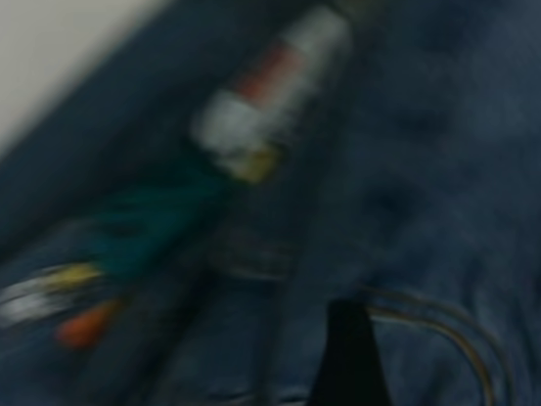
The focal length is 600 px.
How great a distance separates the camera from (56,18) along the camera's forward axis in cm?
27.6

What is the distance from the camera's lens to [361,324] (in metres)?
0.11

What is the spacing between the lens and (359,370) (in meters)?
0.10

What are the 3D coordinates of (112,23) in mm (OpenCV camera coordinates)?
(-72, -82, 276)

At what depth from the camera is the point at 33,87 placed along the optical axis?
28.2 centimetres

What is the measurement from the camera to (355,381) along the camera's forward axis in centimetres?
9.3

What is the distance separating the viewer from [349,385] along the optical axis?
0.09 metres

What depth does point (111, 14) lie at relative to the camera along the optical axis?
275 mm

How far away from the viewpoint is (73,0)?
274 millimetres

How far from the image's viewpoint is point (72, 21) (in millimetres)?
276
